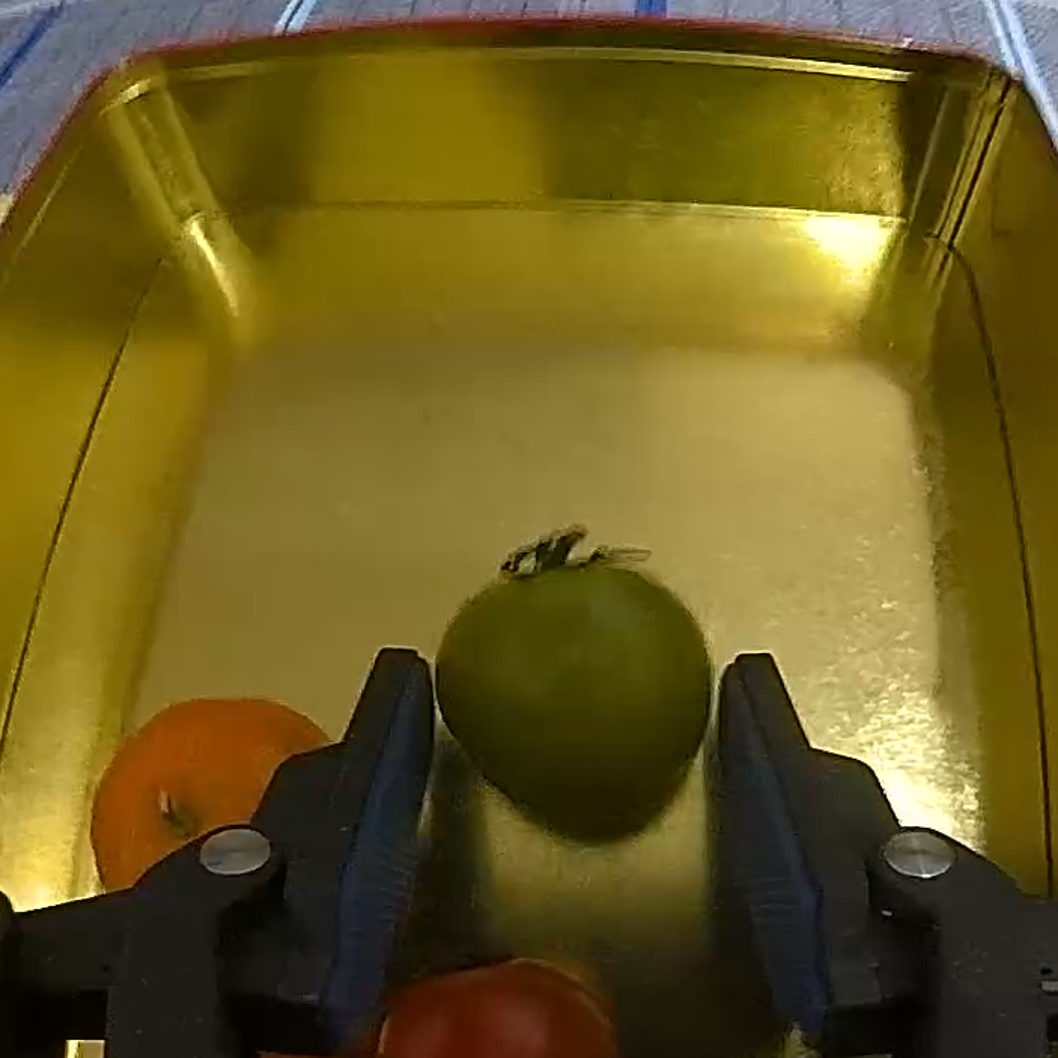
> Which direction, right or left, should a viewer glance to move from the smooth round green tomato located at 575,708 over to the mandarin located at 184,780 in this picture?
Left
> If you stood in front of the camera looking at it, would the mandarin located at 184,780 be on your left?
No
